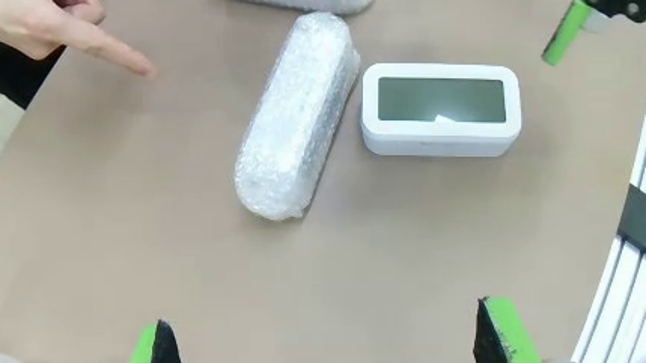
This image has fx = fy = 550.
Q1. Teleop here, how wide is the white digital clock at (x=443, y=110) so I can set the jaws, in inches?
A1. 3.1

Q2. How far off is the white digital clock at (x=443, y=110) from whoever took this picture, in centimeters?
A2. 44.3

